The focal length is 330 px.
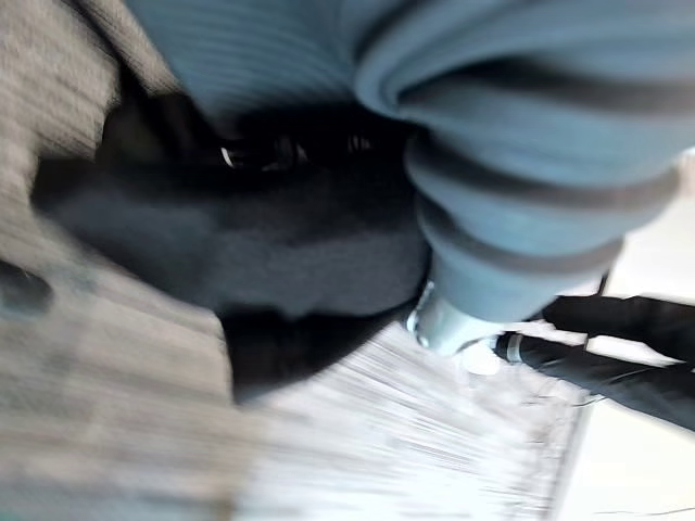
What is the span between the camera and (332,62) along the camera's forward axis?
103 mm

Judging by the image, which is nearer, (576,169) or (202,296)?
(576,169)

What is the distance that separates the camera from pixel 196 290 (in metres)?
0.111

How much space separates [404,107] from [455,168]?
0.018 meters

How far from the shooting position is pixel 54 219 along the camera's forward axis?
113 millimetres

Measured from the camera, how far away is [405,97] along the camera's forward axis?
0.235ft

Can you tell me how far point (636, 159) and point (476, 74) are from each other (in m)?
0.034

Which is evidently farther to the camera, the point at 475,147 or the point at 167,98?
the point at 167,98

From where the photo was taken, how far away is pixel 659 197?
0.230 feet

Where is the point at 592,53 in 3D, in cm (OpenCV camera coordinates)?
(3.5, -3.2, 4.9)

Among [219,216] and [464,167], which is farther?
[219,216]

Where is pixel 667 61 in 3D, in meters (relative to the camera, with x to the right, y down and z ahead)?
(0.045, -0.030, 0.047)

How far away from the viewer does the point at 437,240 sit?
90 millimetres

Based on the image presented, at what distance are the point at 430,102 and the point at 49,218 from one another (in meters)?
0.129

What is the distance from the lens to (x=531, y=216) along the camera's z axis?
7.0cm

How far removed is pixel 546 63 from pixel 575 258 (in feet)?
0.160

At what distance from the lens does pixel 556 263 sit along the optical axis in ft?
0.272
